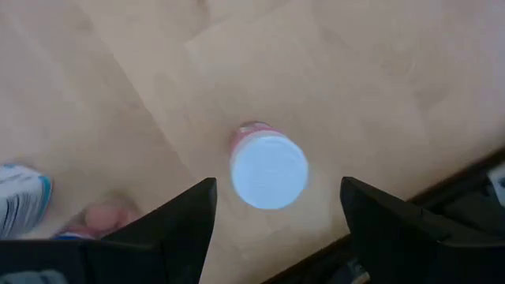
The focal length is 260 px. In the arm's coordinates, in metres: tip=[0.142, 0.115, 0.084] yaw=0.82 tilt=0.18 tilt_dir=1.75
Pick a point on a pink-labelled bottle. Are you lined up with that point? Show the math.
Pink-labelled bottle: pixel (267, 167)
Spot straight below the gripper: (270, 171)
Error right in the picture ~ -0.001 m
Error up in the picture ~ 0.003 m
Picture right, in the arm's axes = (cos(yaw), sin(yaw)) = (cos(0.82), sin(0.82)) = (0.682, 0.731)
Picture up, in the arm's axes = (-sin(yaw), cos(yaw)) = (-0.731, 0.682)
Move = error right * picture right + error up * picture up = -0.001 * (0.682, 0.731) + 0.003 * (-0.731, 0.682) = (-0.003, 0.001) m
Goal = tip + move = (0.142, 0.115) + (-0.003, 0.001) = (0.139, 0.116) m
Length of the move = sqrt((-0.003)**2 + 0.001**2) = 0.003 m
Lined up (within 0.02 m)? 0.003 < 0.02, so yes
